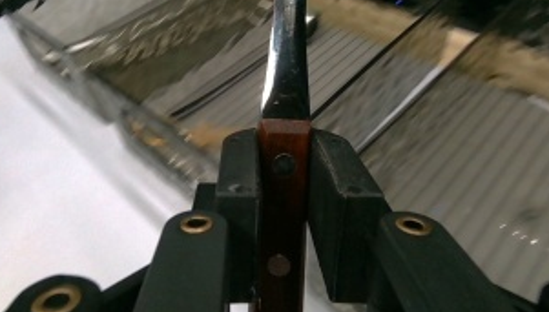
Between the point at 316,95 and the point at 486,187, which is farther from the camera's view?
the point at 316,95

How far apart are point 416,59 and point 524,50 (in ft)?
0.277

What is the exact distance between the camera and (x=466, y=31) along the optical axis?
1.150ft

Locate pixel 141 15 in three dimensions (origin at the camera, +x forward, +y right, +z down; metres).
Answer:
(0.303, -0.106, -0.112)

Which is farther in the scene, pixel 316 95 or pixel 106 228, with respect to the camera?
pixel 316 95

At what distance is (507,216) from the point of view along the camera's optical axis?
256 mm

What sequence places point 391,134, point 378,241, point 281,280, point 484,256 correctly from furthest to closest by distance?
point 484,256
point 391,134
point 281,280
point 378,241

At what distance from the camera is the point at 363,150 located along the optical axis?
199 millimetres

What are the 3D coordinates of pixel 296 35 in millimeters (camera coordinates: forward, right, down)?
(92, 5, -28)

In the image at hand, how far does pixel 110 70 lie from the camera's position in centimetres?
30.1

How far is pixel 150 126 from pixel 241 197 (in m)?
0.183

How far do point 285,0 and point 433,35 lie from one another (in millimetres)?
255

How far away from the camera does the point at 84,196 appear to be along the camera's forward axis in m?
0.283

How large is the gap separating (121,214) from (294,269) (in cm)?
21.1

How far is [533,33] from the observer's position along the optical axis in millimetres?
306

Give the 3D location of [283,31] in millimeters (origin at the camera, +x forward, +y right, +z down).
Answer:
(92, 2, -29)

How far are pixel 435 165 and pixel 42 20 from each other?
0.388 meters

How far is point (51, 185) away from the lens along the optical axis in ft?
0.958

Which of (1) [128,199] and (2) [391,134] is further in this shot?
(1) [128,199]

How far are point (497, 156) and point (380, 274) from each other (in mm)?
256

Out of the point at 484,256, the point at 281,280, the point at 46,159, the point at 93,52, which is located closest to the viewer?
the point at 281,280

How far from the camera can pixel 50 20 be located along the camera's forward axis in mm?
386

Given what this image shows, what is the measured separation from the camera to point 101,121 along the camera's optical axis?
335 millimetres
